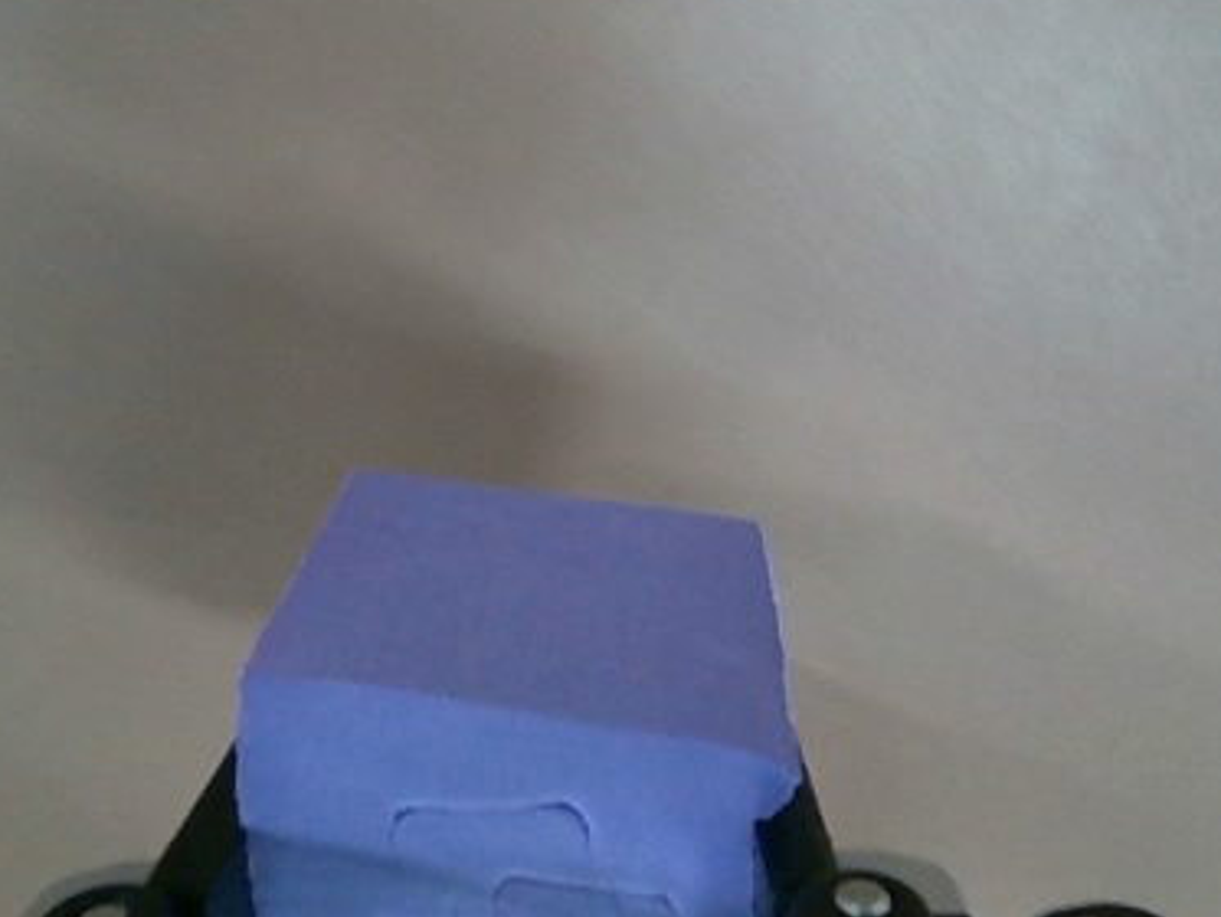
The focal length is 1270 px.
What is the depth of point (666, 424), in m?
0.244
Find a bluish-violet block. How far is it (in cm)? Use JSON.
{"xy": [518, 745], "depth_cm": 12.3}
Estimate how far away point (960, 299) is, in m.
0.237
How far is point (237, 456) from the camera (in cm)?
24.7
